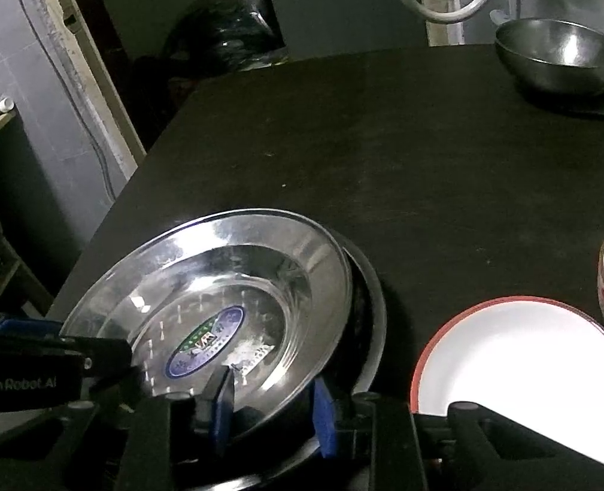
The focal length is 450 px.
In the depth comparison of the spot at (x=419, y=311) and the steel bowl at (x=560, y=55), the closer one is the spot at (x=419, y=311).
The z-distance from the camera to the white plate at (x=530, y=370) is six inches.
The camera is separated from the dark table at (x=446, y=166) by twelve inches.
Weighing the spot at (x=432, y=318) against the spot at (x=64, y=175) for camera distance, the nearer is the spot at (x=432, y=318).
